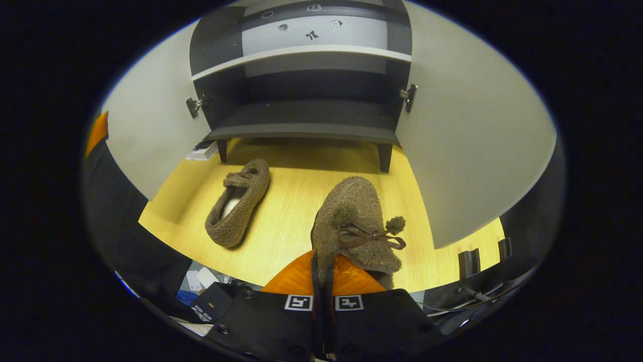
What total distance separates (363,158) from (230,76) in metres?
0.505

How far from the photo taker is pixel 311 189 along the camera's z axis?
34.3 cm

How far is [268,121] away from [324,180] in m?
0.209

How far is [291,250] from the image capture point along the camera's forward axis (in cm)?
24.9

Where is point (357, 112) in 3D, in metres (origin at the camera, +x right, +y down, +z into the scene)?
(0.089, -0.207, 0.367)

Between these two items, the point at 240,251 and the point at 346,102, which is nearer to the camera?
the point at 240,251

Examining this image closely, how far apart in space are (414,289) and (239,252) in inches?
12.48

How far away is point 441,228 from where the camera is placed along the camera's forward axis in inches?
5.33

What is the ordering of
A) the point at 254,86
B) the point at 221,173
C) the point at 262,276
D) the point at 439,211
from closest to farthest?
1. the point at 439,211
2. the point at 262,276
3. the point at 221,173
4. the point at 254,86

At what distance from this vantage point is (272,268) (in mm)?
224

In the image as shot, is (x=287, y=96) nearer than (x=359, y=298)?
No

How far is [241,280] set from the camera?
0.683ft

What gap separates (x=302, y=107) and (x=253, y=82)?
26.5 centimetres

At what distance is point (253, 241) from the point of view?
0.258m

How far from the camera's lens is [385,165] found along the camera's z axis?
35.6 centimetres

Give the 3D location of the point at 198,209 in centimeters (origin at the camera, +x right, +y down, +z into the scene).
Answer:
(-29.8, 6.7, 29.8)

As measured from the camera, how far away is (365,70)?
376 millimetres

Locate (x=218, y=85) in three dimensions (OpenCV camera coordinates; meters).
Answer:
(-0.289, -0.312, 0.294)

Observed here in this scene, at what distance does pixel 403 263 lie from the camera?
0.735ft

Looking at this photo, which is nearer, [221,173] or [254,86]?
[221,173]

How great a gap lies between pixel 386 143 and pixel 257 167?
26.9 cm

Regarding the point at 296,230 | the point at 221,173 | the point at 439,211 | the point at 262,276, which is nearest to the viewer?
the point at 439,211

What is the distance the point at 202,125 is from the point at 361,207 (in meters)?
0.403
